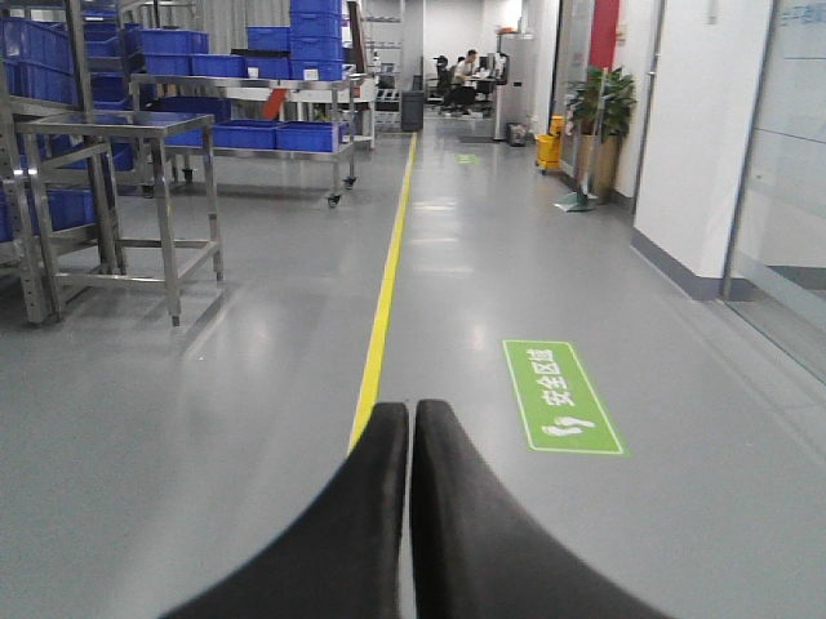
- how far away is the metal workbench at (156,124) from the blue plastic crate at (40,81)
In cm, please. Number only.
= 51.9
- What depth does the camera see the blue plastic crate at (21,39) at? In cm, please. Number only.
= 233.2
